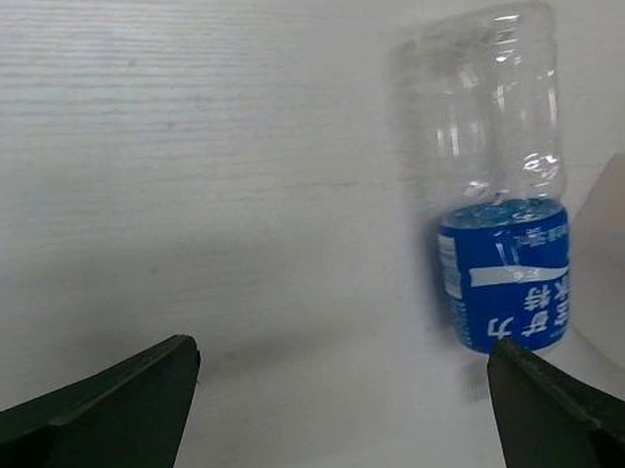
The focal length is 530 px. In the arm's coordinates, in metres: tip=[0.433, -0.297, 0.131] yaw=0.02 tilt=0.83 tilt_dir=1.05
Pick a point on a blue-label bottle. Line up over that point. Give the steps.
Blue-label bottle: pixel (503, 229)
Going straight down, the gripper lands at: (230, 281)
Gap right in the picture ~ 0.115 m
Gap up in the picture ~ 0.023 m
Picture right, in the arm's axes = (cos(yaw), sin(yaw)) = (cos(0.02), sin(0.02)) = (1.000, 0.020)
Picture up, in the arm's axes = (-sin(yaw), cos(yaw)) = (-0.020, 1.000)
Move = gap right * picture right + gap up * picture up = 0.115 * (1.000, 0.020) + 0.023 * (-0.020, 1.000) = (0.115, 0.025) m
Goal = tip + move = (0.433, -0.297) + (0.115, 0.025) = (0.548, -0.272) m
Length of the move = sqrt(0.115**2 + 0.025**2) = 0.118 m
Already lined up (within 0.02 m)? 0.118 >= 0.02, so no
